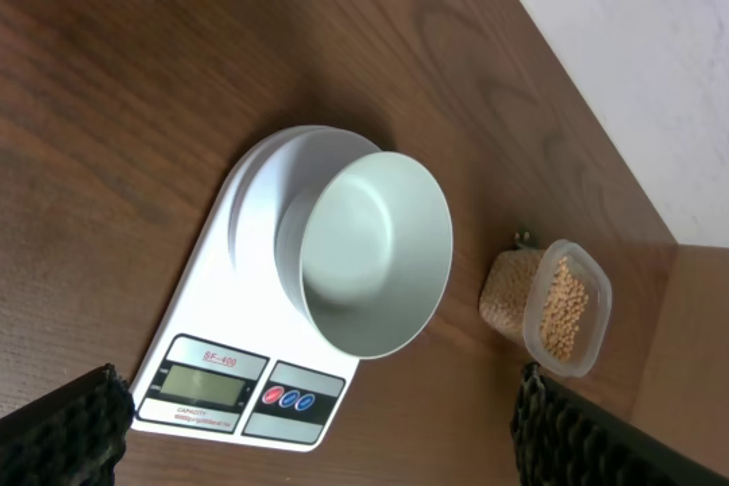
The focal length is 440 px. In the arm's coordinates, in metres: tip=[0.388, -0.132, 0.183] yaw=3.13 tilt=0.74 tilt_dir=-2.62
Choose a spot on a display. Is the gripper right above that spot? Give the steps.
Display: at (192, 384)
Going straight down, the gripper lands at: (111, 274)
Gap right in the image ≈ 0.038 m
Gap up in the image ≈ -0.069 m
Image right, in the arm's axes = (cos(yaw), sin(yaw)) = (cos(3.13), sin(3.13)) = (-1.000, 0.012)
Image up, in the arm's axes = (-sin(yaw), cos(yaw)) = (-0.012, -1.000)
Move = gap right * image right + gap up * image up = 0.038 * (-1.000, 0.012) + (-0.069) * (-0.012, -1.000) = (-0.037, 0.069) m
Goal = tip + move = (0.388, -0.132) + (-0.037, 0.069) = (0.351, -0.063) m
Distance to move = sqrt((-0.037)^2 + 0.069^2) = 0.078 m
Lined up (within 0.02 m)? 0.078 >= 0.02, so no
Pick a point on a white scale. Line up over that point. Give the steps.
White scale: at (243, 380)
Going straight down, the gripper lands at: (111, 274)
Gap right in the image ≈ 0.071 m
Gap up in the image ≈ -0.074 m
Image right, in the arm's axes = (cos(yaw), sin(yaw)) = (cos(3.13), sin(3.13)) = (-1.000, 0.012)
Image up, in the arm's axes = (-sin(yaw), cos(yaw)) = (-0.012, -1.000)
Move = gap right * image right + gap up * image up = 0.071 * (-1.000, 0.012) + (-0.074) * (-0.012, -1.000) = (-0.070, 0.075) m
Goal = tip + move = (0.388, -0.132) + (-0.070, 0.075) = (0.318, -0.057) m
Distance to move = sqrt((-0.070)^2 + 0.075^2) = 0.103 m
Lined up before moving (within 0.02 m)? 0.103 >= 0.02, so no
